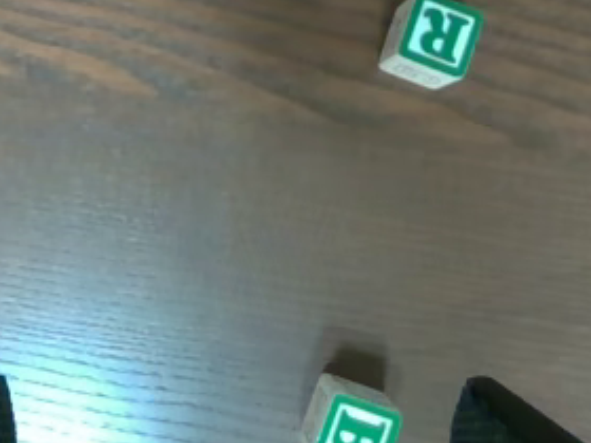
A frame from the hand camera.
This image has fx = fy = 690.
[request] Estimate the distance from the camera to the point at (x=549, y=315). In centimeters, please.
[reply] Roughly 32.5 cm from the viewpoint.
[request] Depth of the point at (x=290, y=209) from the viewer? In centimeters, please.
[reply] About 30.5 cm.
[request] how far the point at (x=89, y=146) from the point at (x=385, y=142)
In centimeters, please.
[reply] 13.1 cm
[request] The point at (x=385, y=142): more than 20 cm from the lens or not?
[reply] yes
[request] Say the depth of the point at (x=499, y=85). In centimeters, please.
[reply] About 31.8 cm from the camera.
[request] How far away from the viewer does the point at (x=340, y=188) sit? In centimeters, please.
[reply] 30.9 cm.
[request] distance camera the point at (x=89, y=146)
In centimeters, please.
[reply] Roughly 29.1 cm.
